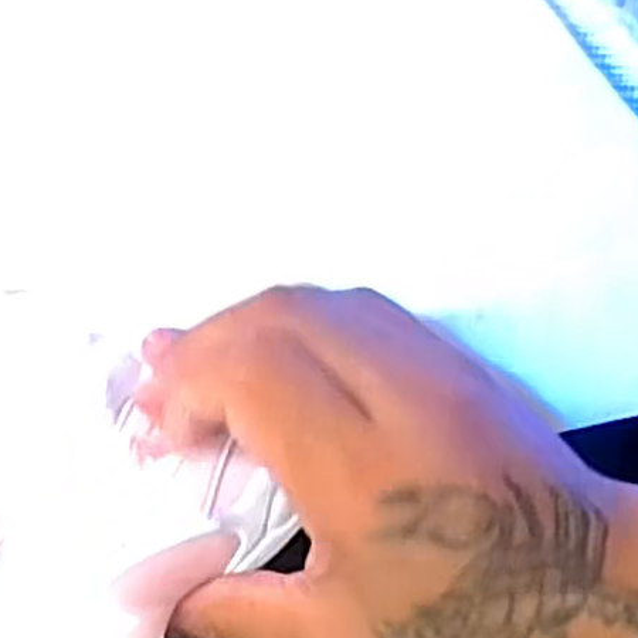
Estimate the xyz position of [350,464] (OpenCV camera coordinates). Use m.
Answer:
(0.008, 0.035, 0.254)

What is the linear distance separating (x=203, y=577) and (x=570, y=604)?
10.6cm

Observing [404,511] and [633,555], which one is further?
[633,555]

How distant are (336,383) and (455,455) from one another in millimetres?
34

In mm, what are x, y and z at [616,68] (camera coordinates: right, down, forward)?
(103, -87, 376)

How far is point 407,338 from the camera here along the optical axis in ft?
0.946

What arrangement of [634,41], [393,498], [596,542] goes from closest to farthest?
[393,498] < [596,542] < [634,41]

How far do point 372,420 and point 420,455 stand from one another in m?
0.015

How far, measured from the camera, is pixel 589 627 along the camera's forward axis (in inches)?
10.63

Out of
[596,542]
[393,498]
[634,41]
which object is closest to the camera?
[393,498]

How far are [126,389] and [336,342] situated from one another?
7.3 cm

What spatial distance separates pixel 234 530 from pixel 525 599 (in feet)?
0.295

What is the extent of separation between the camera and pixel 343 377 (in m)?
0.266

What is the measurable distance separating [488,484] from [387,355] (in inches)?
1.67

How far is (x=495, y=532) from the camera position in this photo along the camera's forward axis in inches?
10.31

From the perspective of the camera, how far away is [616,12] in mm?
373

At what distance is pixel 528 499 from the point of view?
27.0 centimetres

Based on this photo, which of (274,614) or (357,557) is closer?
(357,557)

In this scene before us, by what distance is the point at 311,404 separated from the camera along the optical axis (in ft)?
0.850

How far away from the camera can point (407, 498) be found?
25.2cm

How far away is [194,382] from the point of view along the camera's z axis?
0.931ft

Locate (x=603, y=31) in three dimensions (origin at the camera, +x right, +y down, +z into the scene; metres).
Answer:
(0.098, -0.099, 0.375)
